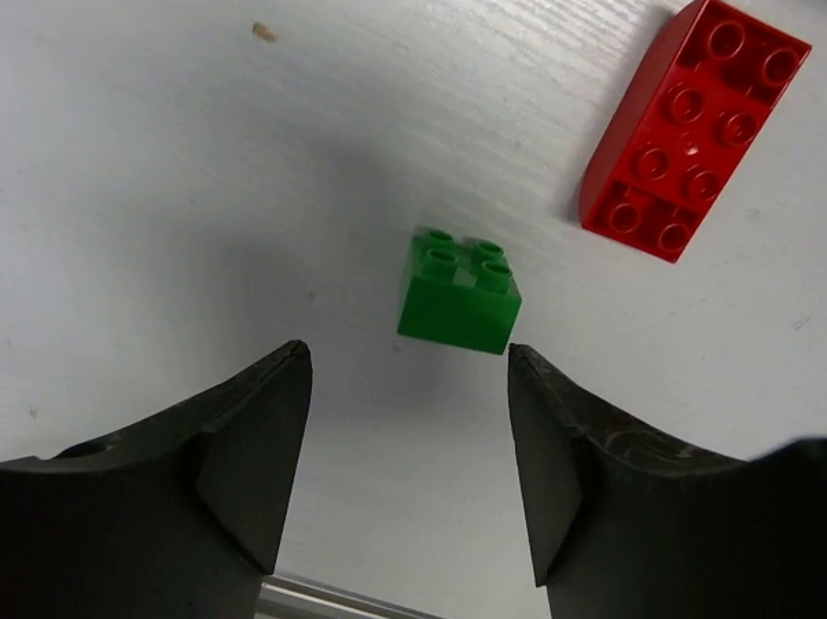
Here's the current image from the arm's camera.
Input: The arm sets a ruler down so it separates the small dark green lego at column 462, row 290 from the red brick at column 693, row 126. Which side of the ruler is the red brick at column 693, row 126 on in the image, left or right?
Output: right
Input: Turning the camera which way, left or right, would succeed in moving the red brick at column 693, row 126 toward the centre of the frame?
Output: right
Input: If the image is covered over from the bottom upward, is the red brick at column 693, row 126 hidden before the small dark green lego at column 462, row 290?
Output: no
